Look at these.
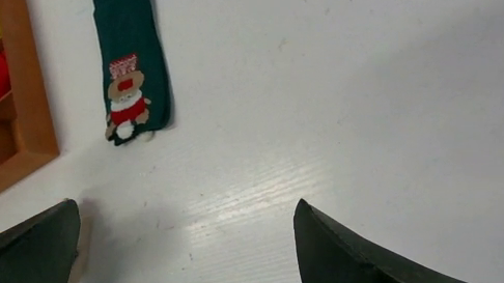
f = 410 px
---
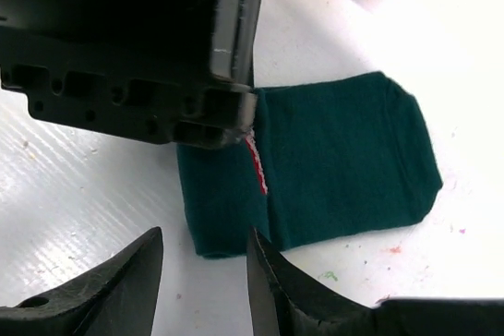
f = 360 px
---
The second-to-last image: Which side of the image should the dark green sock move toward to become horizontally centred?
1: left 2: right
2: right
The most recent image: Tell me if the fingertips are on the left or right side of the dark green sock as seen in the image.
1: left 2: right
1: left
